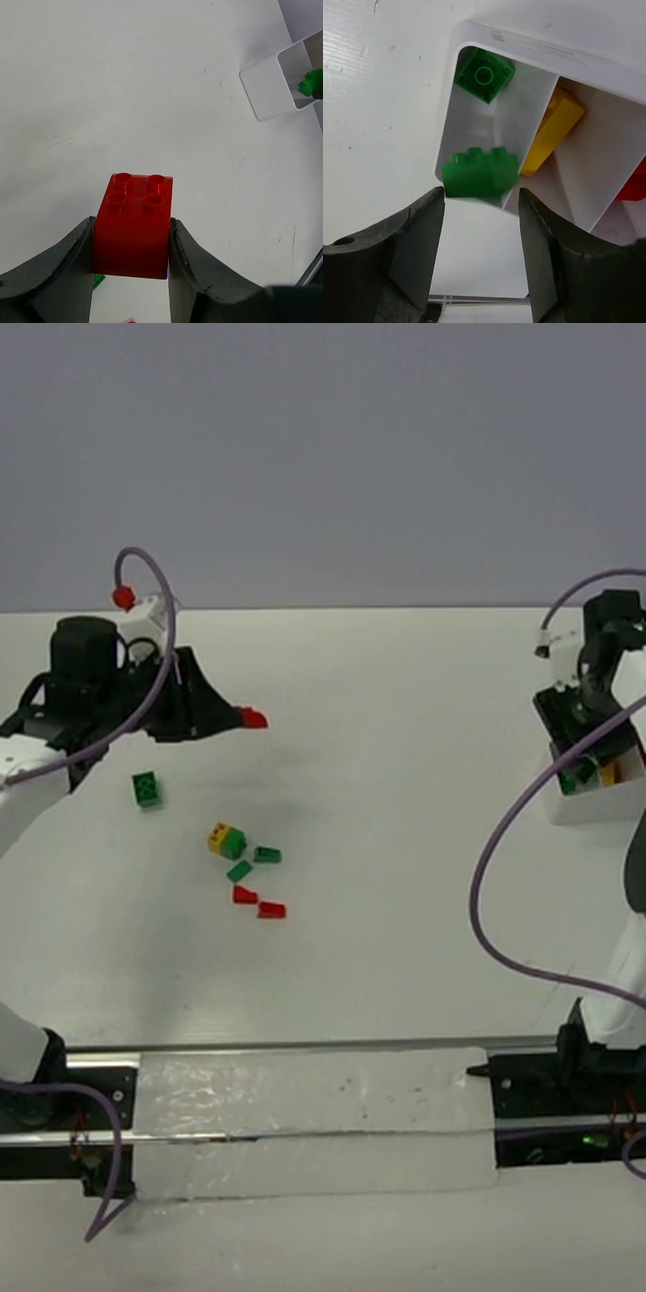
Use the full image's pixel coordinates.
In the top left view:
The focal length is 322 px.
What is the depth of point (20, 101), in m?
0.32
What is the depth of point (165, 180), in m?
0.15
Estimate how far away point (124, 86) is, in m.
0.39
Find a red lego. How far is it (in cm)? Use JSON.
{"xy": [133, 226], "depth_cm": 13.1}
